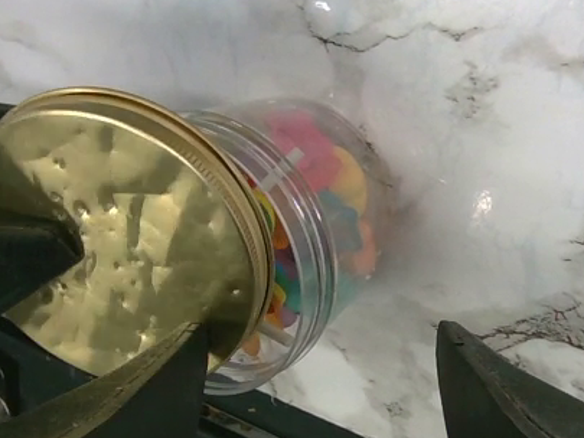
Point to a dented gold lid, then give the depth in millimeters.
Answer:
(111, 247), 143 millimeters

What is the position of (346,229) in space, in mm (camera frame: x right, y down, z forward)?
(16, 3, 163)

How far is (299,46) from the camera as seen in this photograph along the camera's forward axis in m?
0.197

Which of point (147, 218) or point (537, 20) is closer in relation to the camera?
point (147, 218)

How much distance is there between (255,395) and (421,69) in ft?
0.512

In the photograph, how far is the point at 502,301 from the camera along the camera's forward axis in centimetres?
18.4

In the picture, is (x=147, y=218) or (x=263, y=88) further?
(x=263, y=88)

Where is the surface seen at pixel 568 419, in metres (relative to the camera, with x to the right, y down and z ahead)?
(0.041, 0.030, 0.078)

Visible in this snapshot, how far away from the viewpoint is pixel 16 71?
0.265 meters

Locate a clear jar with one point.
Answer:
(312, 311)

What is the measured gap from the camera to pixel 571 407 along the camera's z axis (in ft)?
0.276

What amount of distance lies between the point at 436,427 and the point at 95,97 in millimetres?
164

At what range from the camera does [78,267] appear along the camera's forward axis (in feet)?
0.489

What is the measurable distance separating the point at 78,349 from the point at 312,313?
0.065 m

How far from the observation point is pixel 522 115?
16.8cm

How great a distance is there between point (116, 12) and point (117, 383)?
0.171m

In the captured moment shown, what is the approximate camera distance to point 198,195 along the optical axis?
0.130m

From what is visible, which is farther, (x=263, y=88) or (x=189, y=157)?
(x=263, y=88)

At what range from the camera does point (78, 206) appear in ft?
0.466

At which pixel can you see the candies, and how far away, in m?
(312, 198), 0.152 m
